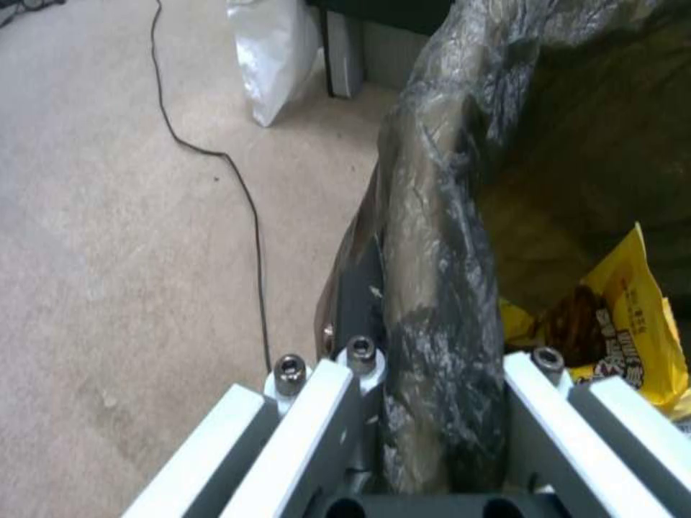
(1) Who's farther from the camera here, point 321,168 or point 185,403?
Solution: Point 321,168 is the more distant one.
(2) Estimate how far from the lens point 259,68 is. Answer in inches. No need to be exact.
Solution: Depth: 32 in.
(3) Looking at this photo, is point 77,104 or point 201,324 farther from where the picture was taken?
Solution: Point 77,104 lies farther out.
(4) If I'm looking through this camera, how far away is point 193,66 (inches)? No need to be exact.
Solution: Roughly 43 in.
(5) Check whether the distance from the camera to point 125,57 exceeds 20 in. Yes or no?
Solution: Yes.
